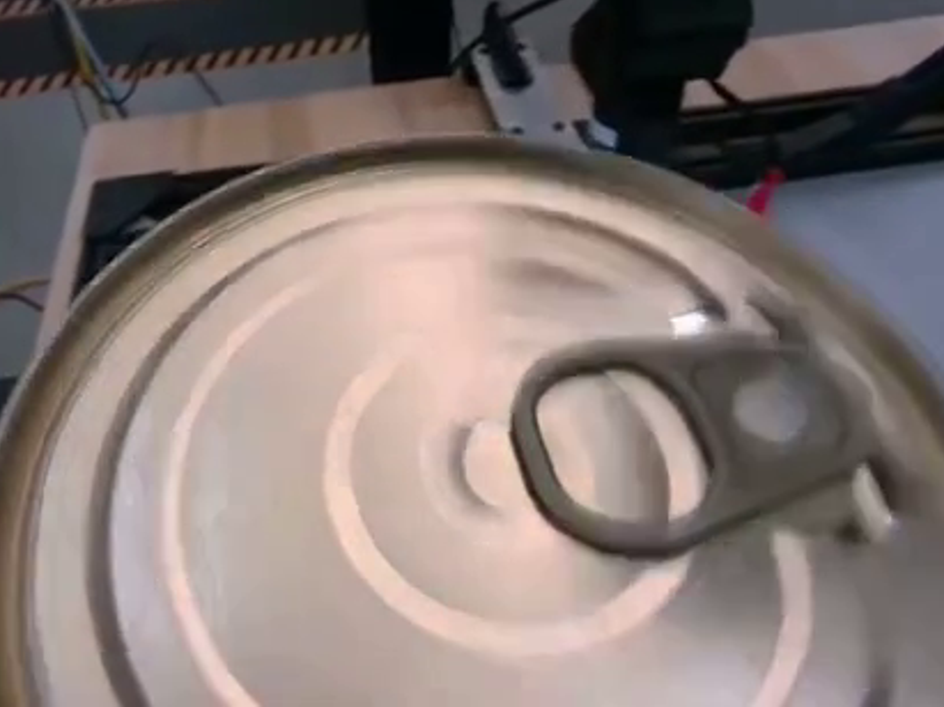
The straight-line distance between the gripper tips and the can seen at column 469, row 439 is 4 cm.
